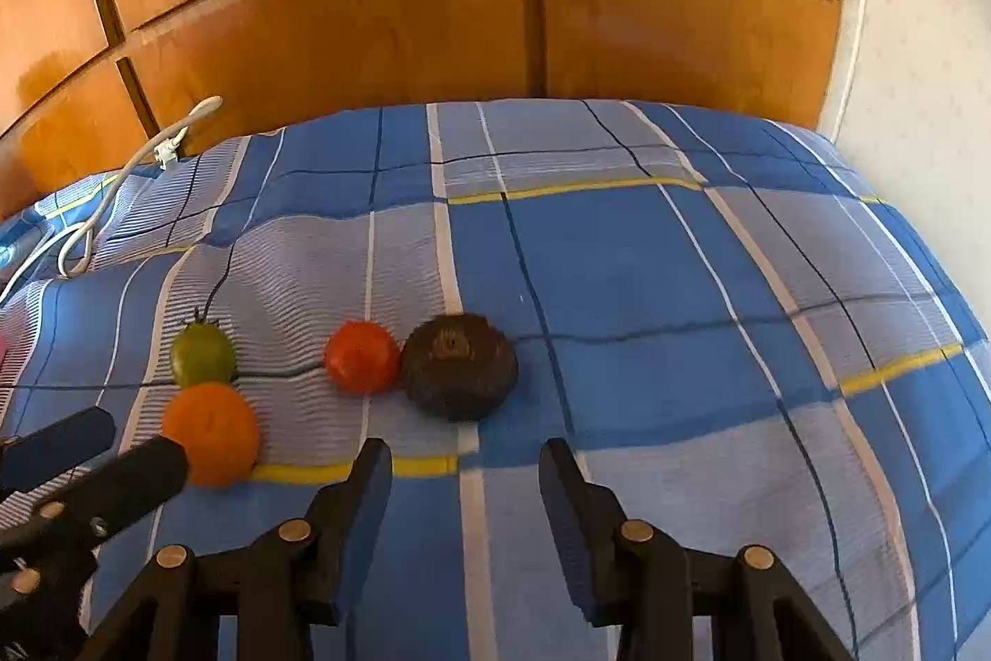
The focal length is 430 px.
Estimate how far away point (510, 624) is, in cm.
10.5
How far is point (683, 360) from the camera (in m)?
0.159
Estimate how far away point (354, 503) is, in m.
0.086
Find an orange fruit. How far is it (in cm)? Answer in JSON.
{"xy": [209, 419], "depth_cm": 13.1}
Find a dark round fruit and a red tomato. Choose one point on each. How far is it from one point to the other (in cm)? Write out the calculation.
Dark round fruit: at (459, 369), depth ≈ 14.6 cm
Red tomato: at (363, 355), depth ≈ 15.4 cm
Difference across the image ≈ 3.6 cm
Depth difference = 15.4 − 14.6 = 0.8 cm
Total distance = √(difference across the image² + depth difference²) = √(3.6² + 0.8²) = 3.7 cm
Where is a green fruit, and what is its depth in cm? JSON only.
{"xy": [201, 355], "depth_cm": 15.6}
